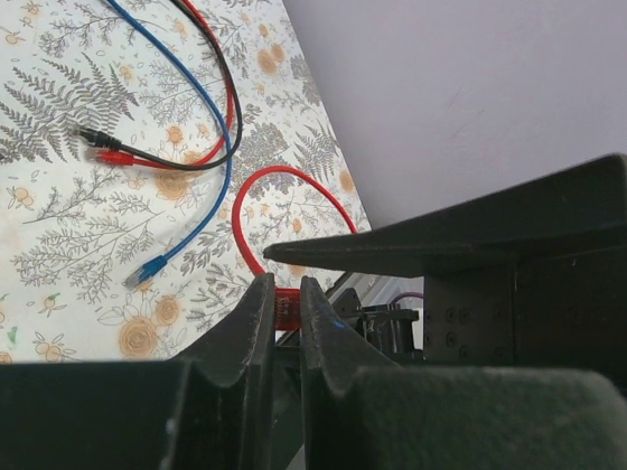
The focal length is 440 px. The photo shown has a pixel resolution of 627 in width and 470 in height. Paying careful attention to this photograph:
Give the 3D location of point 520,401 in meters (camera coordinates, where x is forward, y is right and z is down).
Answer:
(0.033, 0.015, 0.012)

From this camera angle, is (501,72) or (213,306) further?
(501,72)

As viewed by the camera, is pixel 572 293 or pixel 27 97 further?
pixel 27 97

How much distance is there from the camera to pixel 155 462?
3.4 centimetres

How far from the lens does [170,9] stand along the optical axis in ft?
1.711

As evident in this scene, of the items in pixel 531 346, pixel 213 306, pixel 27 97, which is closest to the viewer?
pixel 531 346

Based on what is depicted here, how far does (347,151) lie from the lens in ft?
2.673

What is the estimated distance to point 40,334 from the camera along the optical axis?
0.342 metres

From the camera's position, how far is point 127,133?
0.441 m

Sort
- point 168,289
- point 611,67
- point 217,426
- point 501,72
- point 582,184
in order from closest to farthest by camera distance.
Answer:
point 217,426 → point 582,184 → point 168,289 → point 611,67 → point 501,72

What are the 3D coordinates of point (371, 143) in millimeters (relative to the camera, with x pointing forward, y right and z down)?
(790, 102, -163)

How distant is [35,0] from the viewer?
0.390m

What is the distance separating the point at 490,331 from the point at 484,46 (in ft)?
1.989

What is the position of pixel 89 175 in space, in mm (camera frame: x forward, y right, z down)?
(400, -211, -56)

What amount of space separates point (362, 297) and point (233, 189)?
303 mm

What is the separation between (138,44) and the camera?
1.551ft

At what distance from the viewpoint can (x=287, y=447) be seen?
535mm

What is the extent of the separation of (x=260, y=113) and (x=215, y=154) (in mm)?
126

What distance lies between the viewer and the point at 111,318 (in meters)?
0.391

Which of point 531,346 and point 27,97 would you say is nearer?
point 531,346

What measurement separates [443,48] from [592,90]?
21.2 cm

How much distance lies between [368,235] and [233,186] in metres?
0.411

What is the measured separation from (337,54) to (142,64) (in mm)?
383
